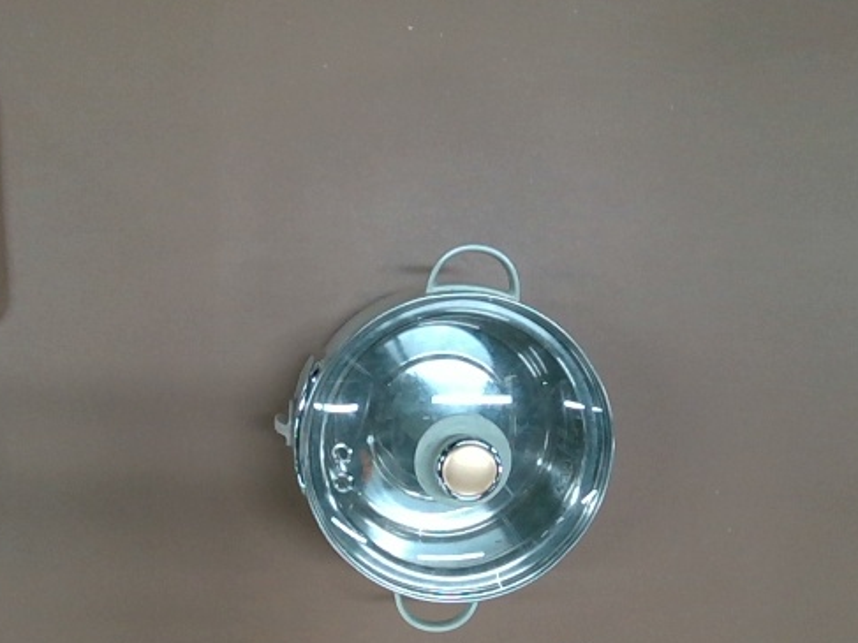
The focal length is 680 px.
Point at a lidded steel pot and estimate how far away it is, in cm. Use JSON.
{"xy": [453, 450], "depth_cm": 47.0}
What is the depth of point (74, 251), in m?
0.599
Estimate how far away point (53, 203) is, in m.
0.591
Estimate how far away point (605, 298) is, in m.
0.638
